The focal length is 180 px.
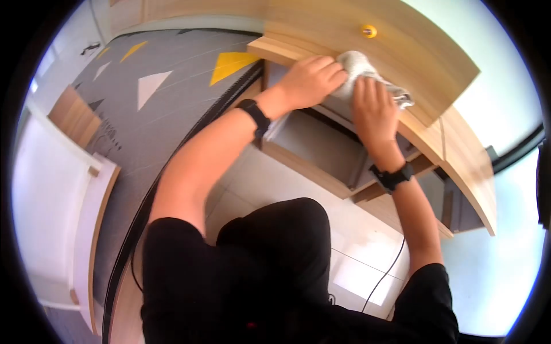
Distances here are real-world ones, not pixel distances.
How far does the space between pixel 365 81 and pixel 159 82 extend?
45.4 cm

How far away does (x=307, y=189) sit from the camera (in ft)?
2.259

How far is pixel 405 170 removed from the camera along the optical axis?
0.774 ft

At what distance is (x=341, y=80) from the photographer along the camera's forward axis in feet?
0.750

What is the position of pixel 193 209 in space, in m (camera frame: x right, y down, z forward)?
(-0.102, 0.029, 0.186)

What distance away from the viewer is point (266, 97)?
9.82 inches

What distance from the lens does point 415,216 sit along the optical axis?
225mm

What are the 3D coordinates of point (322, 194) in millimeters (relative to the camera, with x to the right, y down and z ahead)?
(165, 41, 703)

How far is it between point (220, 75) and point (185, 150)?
0.218 meters

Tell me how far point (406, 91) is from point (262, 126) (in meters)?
0.259

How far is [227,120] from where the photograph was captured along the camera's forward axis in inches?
8.96

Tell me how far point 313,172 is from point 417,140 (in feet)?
1.425

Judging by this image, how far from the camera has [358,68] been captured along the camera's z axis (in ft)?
0.729

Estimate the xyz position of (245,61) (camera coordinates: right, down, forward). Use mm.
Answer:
(-83, -281, 325)

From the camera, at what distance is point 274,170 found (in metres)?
0.681

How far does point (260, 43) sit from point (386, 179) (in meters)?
0.352

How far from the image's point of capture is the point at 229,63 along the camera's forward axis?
32.2 cm
